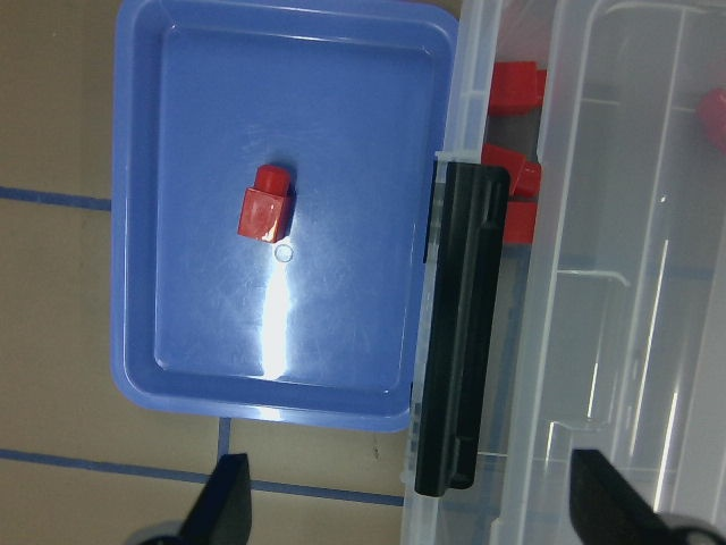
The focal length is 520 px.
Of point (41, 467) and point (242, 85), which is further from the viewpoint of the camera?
point (41, 467)

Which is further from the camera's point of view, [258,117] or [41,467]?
[41,467]

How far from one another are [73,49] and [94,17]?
3.0 cm

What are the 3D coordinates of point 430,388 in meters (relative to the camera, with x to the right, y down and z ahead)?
(0.034, 0.063, 0.283)

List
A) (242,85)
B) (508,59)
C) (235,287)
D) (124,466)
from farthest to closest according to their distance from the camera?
1. (124,466)
2. (235,287)
3. (242,85)
4. (508,59)

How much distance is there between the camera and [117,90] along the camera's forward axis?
0.391 m

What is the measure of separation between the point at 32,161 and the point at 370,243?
284 mm

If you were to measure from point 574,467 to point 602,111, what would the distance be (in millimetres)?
343

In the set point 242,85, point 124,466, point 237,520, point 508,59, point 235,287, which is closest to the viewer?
point 237,520

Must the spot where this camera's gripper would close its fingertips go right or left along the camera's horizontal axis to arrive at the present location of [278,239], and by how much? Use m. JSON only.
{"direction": "left", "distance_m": 0.082}

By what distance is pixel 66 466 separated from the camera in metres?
0.481

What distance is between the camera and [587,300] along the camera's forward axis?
0.434 m

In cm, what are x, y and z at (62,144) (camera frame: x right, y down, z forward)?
(-24.7, -10.3, 42.4)

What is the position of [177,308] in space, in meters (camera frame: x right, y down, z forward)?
(-0.163, 0.031, 0.449)

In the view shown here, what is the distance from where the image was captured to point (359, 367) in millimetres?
453

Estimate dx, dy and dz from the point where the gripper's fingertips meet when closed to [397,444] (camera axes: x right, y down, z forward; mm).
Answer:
(14, 95, 306)

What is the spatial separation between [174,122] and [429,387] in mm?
296

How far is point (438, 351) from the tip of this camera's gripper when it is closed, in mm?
121

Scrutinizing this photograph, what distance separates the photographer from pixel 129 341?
1.417 feet

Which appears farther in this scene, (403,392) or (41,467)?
(41,467)

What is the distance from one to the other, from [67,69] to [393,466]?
427 mm

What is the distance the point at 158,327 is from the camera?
0.451 m

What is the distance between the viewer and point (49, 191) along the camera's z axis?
0.432m

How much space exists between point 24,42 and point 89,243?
0.537ft

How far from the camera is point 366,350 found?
0.450 meters

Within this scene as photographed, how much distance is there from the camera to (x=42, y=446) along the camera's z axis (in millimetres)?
477

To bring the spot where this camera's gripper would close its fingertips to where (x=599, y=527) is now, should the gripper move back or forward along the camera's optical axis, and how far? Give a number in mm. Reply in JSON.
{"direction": "back", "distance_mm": 34}
